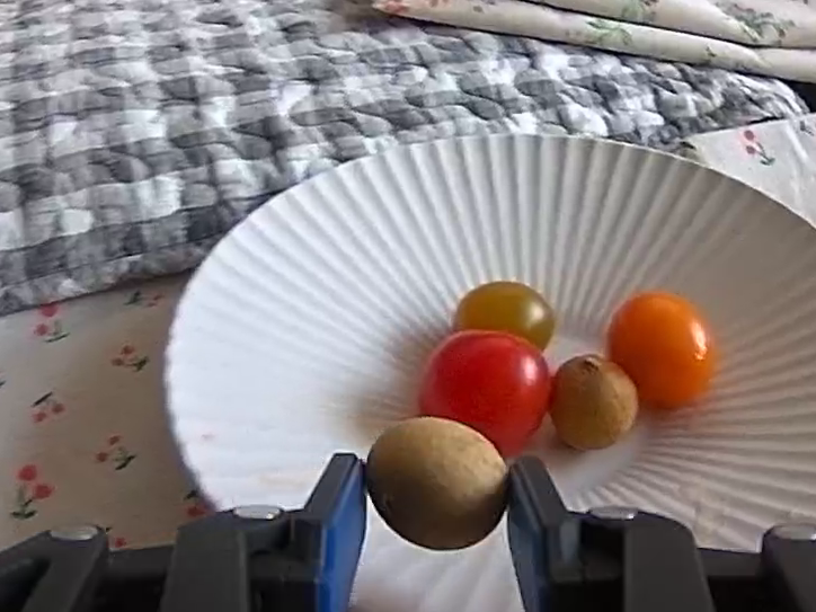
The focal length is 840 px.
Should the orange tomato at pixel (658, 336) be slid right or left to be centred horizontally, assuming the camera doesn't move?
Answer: left
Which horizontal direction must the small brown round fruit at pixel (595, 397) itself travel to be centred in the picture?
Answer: left
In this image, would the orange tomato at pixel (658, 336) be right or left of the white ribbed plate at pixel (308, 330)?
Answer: right
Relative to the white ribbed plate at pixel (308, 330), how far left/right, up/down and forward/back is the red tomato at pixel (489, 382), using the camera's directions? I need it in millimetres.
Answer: right 55; down 12; back 30
